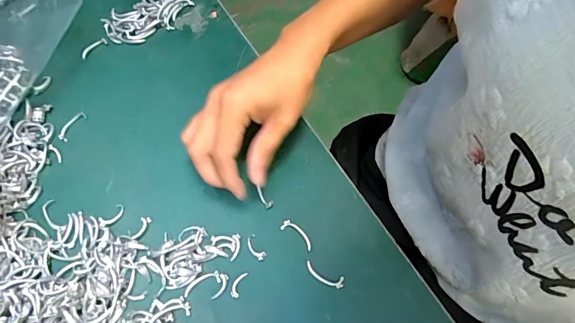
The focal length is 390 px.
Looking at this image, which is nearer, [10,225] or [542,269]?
[542,269]

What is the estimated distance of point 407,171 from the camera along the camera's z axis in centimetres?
40.7

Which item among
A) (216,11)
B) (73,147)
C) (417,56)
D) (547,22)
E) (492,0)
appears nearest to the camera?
(547,22)

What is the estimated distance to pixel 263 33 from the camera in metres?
1.455

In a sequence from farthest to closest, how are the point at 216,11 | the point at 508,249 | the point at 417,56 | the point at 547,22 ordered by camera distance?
the point at 417,56 → the point at 216,11 → the point at 508,249 → the point at 547,22

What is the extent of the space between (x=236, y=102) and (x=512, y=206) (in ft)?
0.620

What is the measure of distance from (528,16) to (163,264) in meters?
0.282

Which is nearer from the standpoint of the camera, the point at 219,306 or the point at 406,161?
the point at 219,306

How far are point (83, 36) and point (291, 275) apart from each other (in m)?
0.316

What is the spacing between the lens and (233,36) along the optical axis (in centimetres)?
39.5

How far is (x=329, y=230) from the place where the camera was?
31.1cm

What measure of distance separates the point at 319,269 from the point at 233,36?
0.243 m

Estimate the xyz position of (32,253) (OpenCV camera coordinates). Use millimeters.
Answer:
(-202, 73, 312)

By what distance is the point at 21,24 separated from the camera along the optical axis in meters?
0.408

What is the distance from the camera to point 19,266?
30.7cm

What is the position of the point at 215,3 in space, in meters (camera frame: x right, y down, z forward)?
(-0.076, -0.166, 0.412)

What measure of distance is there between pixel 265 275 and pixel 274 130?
111mm

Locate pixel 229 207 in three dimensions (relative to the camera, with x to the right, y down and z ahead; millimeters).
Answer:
(-48, 37, 321)

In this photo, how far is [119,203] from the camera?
32.7cm

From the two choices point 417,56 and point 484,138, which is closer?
point 484,138

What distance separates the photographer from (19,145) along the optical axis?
34.9cm

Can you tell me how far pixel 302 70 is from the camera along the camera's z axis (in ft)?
0.957

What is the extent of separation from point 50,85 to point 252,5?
1.167 meters
